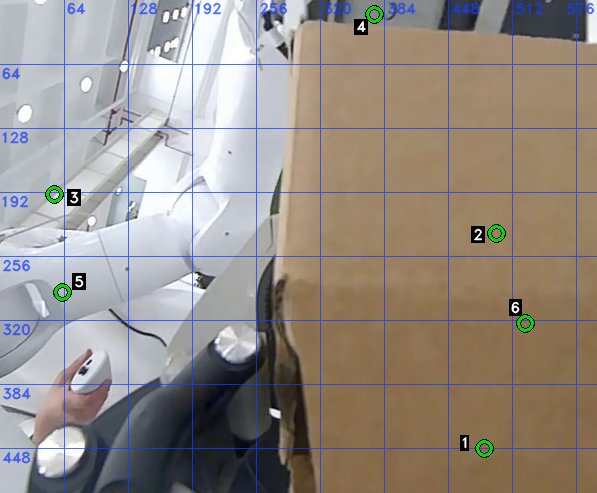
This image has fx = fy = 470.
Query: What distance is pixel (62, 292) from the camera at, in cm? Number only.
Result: 50.6
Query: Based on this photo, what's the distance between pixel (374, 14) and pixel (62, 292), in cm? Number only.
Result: 44.4
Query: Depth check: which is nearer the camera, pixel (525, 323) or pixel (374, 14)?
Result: pixel (525, 323)
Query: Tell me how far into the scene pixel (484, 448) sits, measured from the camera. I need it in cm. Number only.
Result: 5.6
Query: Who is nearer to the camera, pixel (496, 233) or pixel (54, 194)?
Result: pixel (496, 233)
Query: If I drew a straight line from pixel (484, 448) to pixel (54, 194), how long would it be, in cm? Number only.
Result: 717.3
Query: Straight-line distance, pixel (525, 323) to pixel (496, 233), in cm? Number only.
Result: 1.4
